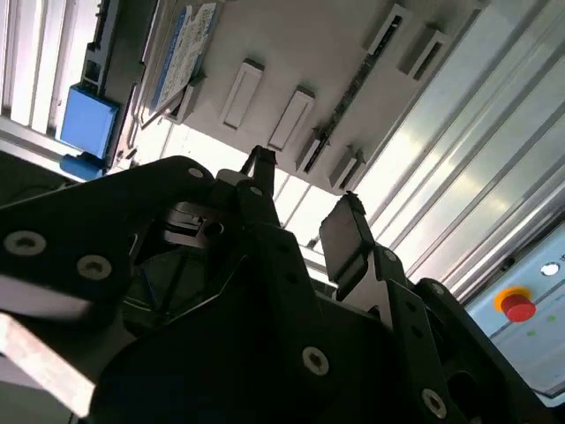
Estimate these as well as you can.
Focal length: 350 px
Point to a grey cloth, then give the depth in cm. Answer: no grey cloth in view
